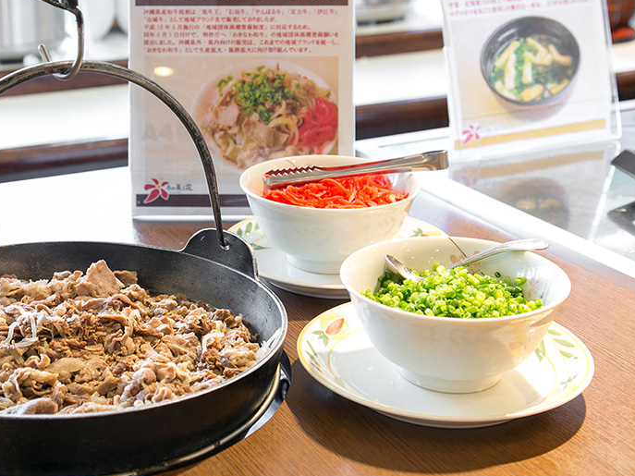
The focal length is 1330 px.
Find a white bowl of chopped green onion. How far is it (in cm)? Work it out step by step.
Location: (455, 308)
Endpoints: (351, 299), (554, 317)
Size in the image = √((554 − 351)² + (317 − 299)²) = 204 px
Real size ≈ 15.6 cm
Distance from the camera = focal length × real size / size in the image = 1330 × 15.6 / 204 = 101.7 cm
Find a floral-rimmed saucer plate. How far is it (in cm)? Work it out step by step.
Location: (424, 407)
Endpoints: (300, 361), (582, 389)
Size in the image = √((582 − 300)² + (389 − 361)²) = 283 px
Real size ≈ 22.2 cm
Distance from the camera = focal length × real size / size in the image = 1330 × 22.2 / 283 = 104.3 cm
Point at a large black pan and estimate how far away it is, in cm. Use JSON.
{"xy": [57, 434], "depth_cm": 92.7}
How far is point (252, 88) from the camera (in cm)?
141.7
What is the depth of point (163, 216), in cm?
143.9
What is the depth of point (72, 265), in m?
1.20
